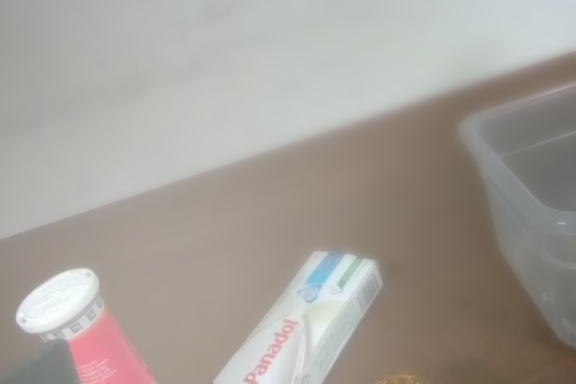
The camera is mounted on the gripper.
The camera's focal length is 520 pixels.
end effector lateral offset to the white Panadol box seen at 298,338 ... 21 mm to the left
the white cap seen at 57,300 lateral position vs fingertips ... 108 mm to the left
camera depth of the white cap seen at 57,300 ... 202 mm
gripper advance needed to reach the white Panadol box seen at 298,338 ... 163 mm
